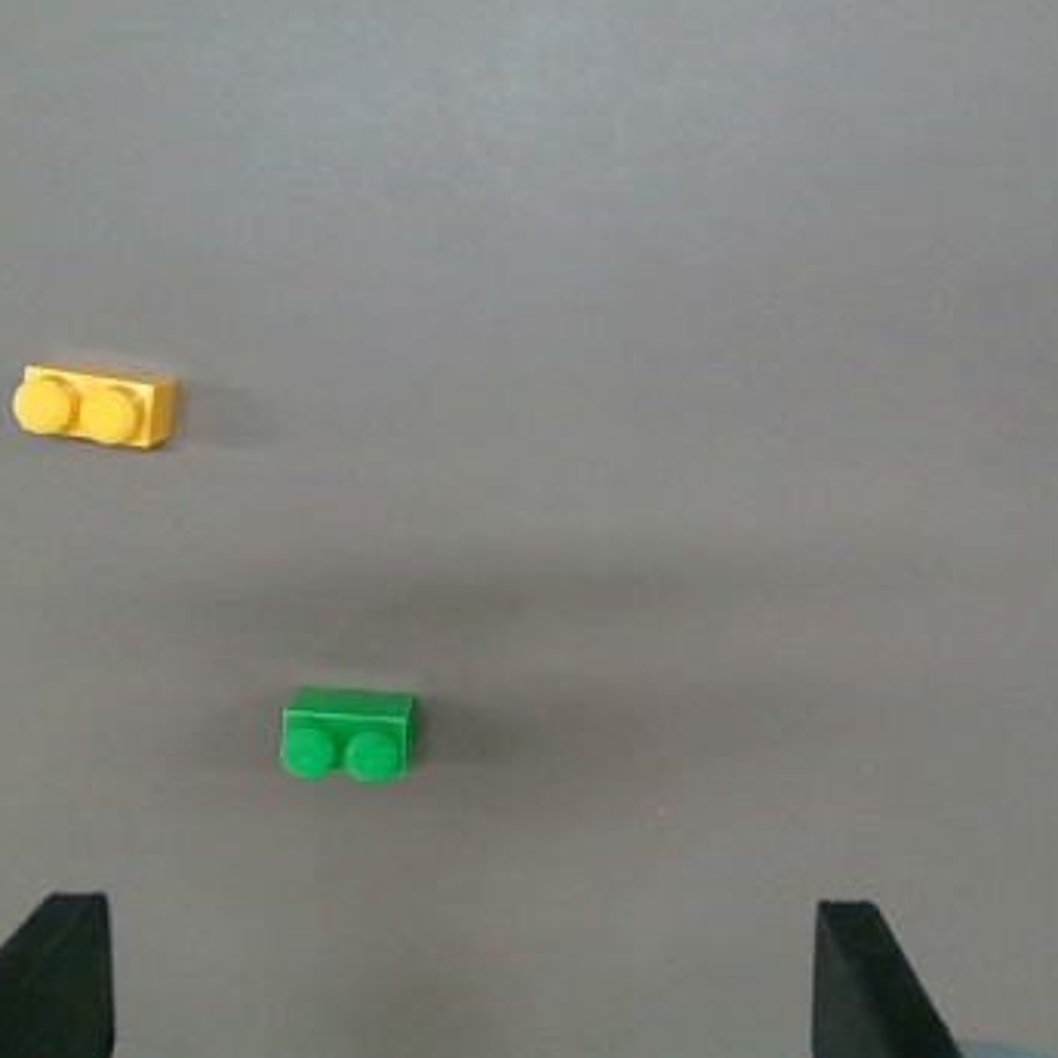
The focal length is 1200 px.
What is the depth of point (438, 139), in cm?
59.3
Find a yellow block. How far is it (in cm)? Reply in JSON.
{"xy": [109, 407], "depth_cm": 56.6}
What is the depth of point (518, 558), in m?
0.631
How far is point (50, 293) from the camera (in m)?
0.602
